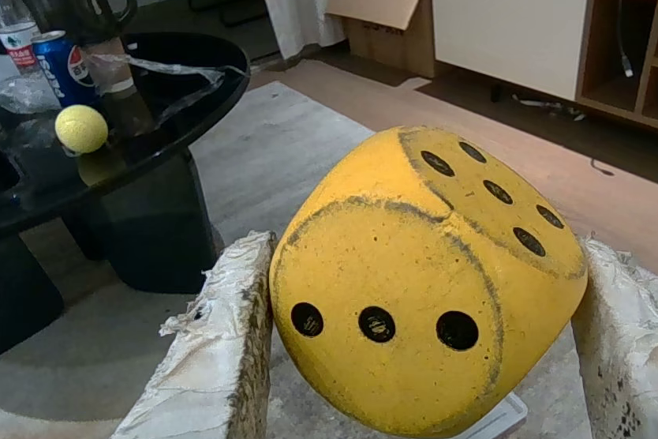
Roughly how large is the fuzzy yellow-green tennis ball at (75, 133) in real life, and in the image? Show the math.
True span ≈ 6.3 cm
Opposite edges: (64, 145), (97, 112)
Span in the image = sqrt((97 - 64)^2 + (145 - 112)^2) = 47 px
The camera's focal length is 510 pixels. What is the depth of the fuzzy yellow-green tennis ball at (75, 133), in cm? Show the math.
Distance from the camera = focal length * true span / span in the image = 510 * 6.3 / 47 = 68.4 cm
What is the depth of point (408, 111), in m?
1.73
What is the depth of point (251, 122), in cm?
179.2
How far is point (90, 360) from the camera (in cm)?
101.1
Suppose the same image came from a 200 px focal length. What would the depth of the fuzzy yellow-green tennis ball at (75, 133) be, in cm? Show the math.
Distance from the camera = focal length * true span / span in the image = 200 * 6.3 / 47 = 26.8 cm
